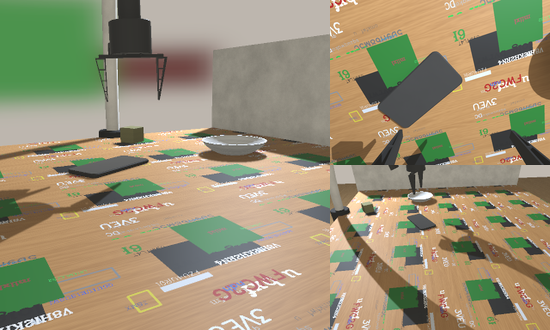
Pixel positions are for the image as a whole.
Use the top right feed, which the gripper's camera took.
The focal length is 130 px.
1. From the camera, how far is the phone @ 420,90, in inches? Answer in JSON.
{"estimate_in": 9.3}
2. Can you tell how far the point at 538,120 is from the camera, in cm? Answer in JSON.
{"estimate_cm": 27.9}
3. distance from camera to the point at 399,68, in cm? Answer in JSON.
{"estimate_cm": 22.8}
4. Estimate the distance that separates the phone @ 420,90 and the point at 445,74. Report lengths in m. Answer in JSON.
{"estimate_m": 0.055}
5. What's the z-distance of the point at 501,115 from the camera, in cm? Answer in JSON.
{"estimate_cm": 27.1}
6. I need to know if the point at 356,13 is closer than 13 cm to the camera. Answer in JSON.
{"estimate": false}
